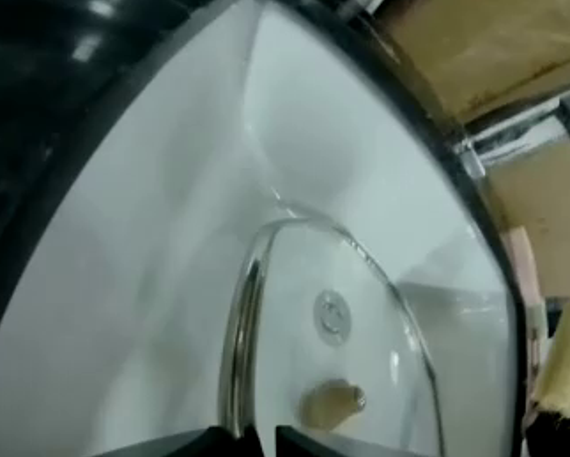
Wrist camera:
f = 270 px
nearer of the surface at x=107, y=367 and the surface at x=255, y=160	surface at x=107, y=367
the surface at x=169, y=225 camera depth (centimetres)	11
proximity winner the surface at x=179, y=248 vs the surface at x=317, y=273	surface at x=179, y=248
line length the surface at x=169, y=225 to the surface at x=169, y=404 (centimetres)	8
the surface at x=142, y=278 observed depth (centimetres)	9
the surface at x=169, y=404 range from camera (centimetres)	10
